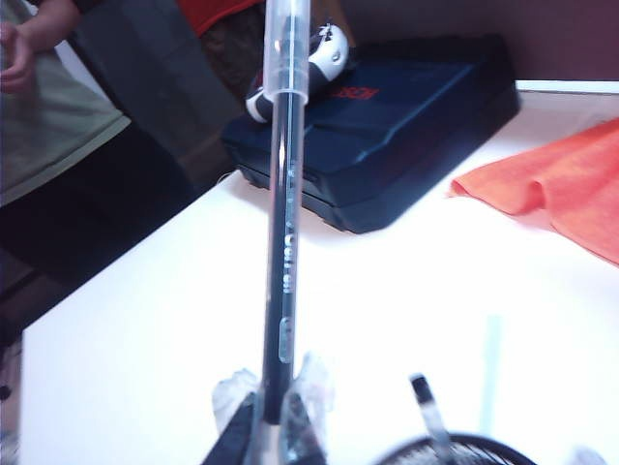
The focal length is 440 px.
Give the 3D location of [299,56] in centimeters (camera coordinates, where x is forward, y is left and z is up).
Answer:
(11.5, 0.4, 4.5)

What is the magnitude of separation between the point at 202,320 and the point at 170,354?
4.9 cm

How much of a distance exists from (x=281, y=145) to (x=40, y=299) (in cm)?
268.8

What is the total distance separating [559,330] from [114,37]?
271.3cm

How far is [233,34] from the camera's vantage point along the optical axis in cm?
139.6

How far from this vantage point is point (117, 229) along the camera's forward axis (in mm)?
1123

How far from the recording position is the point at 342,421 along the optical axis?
32.7 cm

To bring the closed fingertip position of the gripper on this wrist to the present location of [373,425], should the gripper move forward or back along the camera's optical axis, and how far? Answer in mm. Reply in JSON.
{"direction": "forward", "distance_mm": 218}

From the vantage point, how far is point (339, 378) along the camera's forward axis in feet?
1.17

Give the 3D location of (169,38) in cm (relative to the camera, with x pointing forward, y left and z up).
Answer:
(255.8, 84.0, 111.3)

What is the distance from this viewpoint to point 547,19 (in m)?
0.46

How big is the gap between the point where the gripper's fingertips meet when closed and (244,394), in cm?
1.0

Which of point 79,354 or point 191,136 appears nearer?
point 79,354

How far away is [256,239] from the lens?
0.59m

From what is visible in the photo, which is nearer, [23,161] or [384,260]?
[384,260]

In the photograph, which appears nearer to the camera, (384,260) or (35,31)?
(384,260)

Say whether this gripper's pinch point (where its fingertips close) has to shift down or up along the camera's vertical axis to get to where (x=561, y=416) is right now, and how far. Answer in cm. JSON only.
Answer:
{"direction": "down", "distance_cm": 7.3}

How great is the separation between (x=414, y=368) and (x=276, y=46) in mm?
279

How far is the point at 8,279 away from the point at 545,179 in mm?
2607

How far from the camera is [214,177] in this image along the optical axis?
9.637 ft

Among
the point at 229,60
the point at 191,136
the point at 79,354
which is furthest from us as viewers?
the point at 191,136

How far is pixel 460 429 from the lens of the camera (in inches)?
11.17

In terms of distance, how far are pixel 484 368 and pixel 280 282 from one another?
0.25 meters

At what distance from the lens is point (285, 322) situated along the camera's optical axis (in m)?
0.10

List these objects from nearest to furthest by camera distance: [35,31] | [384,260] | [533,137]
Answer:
[384,260]
[533,137]
[35,31]

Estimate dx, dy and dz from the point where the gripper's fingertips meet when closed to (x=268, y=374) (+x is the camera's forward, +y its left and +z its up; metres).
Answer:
(0.004, 0.002, 0.005)

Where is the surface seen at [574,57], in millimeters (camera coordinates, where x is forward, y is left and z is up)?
(464, -273, 182)
